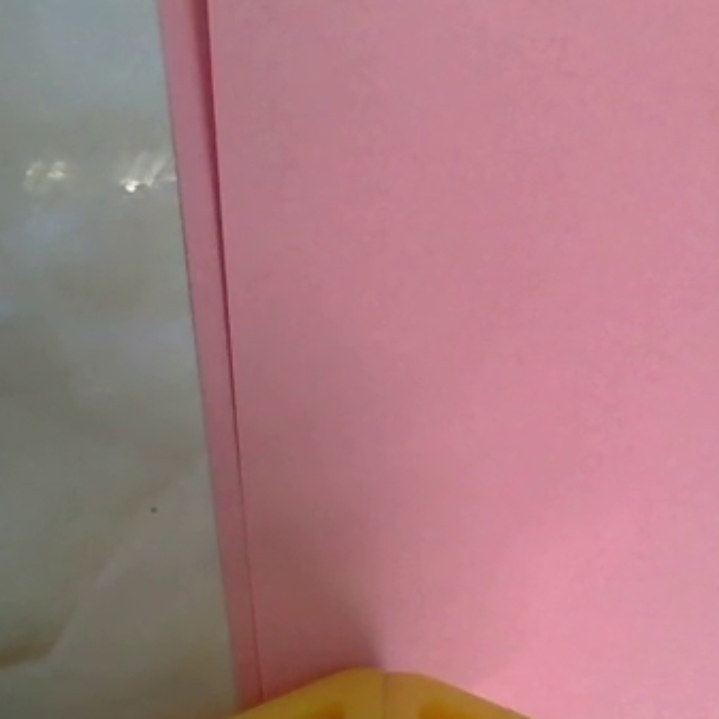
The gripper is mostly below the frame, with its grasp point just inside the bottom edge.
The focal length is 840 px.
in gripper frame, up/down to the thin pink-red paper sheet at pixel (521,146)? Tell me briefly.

Jog 5.8 cm up.

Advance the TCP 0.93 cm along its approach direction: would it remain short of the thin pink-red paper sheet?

Yes.

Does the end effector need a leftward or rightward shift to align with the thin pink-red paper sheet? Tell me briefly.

Right!

